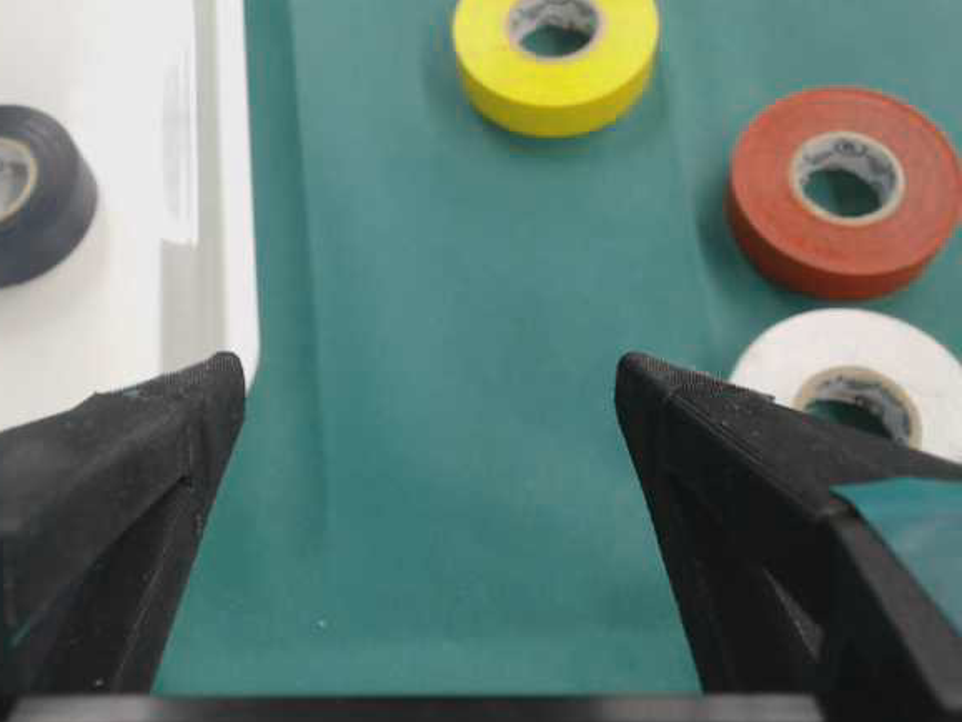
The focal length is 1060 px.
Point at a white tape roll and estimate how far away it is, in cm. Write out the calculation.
Position in the image: (867, 360)
Opposite edges: (851, 403), (880, 315)
Size in pixels = √((880 - 851)² + (403 - 315)²) = 93 px
Real size ≈ 2.9 cm
Distance from the camera = focal length · real size / size in pixels = 1060 · 2.9 / 93 = 33.1 cm
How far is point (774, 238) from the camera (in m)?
0.34
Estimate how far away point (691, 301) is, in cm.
35.4
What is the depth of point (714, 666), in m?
0.13
